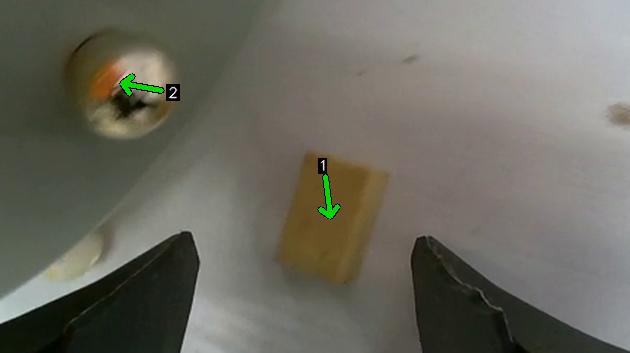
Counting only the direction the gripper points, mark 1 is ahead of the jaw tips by 0.01 metres.
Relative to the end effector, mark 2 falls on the left.
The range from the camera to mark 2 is 0.12 metres.
